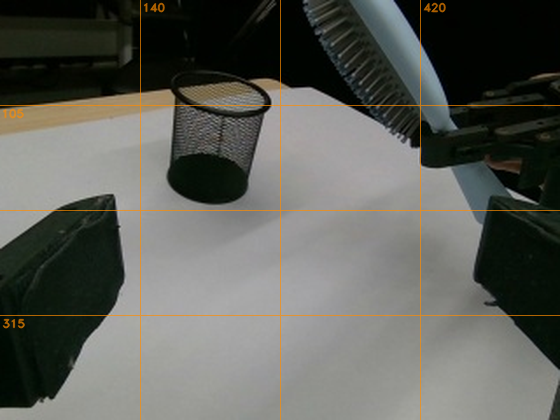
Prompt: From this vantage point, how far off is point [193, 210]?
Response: About 35 cm.

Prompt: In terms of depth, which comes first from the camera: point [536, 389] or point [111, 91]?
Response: Point [536, 389].

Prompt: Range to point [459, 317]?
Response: About 33 cm.

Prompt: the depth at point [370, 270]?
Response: About 35 cm.

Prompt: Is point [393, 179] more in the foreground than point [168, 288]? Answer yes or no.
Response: No.

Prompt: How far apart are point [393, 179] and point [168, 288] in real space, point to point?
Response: About 34 cm.

